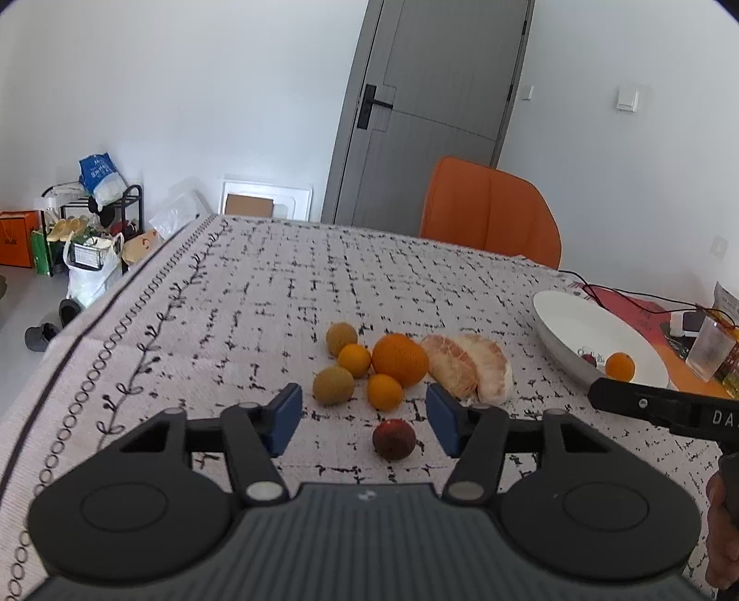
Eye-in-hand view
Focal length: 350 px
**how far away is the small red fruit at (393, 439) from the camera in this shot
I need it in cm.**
19.0 centimeters

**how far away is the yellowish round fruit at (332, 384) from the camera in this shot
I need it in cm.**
22.1 centimeters

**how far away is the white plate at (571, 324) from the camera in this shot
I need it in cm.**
39.7 centimeters

